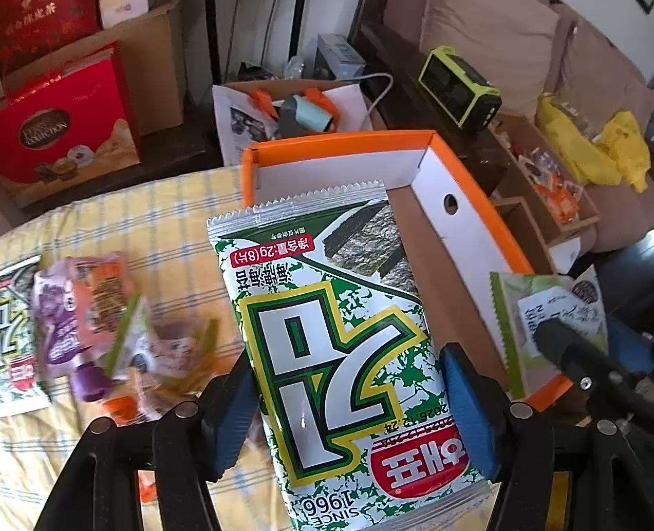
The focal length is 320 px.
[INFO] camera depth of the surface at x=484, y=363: 24.1cm
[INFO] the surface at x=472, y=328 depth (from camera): 25.5cm
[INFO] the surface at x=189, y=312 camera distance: 23.1cm
